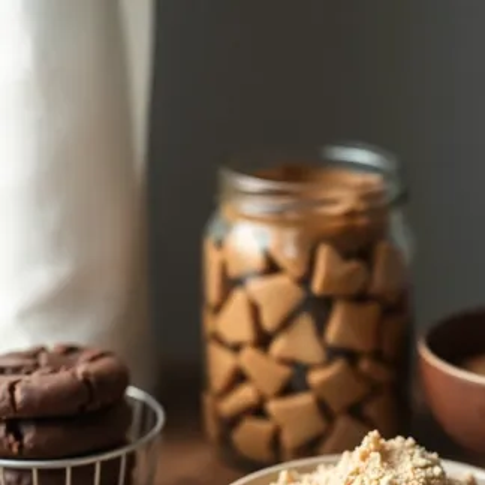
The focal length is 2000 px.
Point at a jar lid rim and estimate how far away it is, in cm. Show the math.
Location: (310, 159)
Opposite edges: (220, 171), (400, 163)
Apparent size = sqrt((400 - 220)^2 + (171 - 163)^2) = 180 px
True size ≈ 7.7 cm
Depth = focal length * true size / apparent size = 2000 * 7.7 / 180 = 85.6 cm
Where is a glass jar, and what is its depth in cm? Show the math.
Location: (306, 306)
Opposite edges: (288, 458), (327, 147)
Apparent size = sqrt((327 - 288)^2 + (458 - 147)^2) = 313 px
True size ≈ 12.7 cm
Depth = focal length * true size / apparent size = 2000 * 12.7 / 313 = 81.2 cm
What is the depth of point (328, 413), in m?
0.815
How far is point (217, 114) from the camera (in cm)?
92.1
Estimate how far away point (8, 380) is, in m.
0.730
